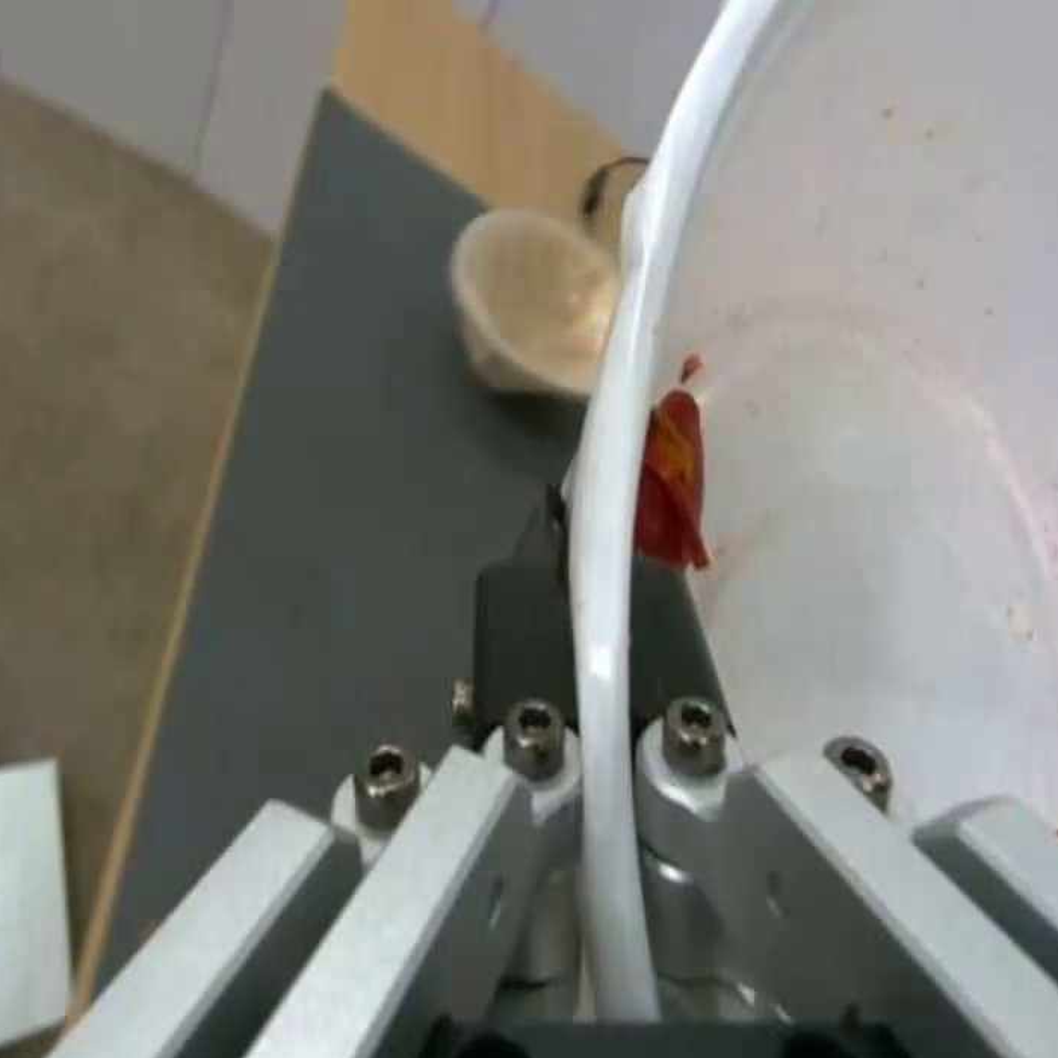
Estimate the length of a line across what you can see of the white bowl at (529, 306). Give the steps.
Real size ≈ 15.1 cm
Edges: (520, 391), (541, 214)
Apparent size = sqrt((541 - 520)^2 + (391 - 214)^2) = 178 px
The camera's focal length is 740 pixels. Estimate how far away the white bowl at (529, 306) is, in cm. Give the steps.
Depth = focal length * real size / apparent size = 740 * 15.1 / 178 = 62.8 cm
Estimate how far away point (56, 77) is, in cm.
141.7
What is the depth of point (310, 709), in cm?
47.3
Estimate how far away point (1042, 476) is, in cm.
19.4
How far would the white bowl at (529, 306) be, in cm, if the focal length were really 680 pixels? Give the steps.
Depth = focal length * real size / apparent size = 680 * 15.1 / 178 = 57.7 cm
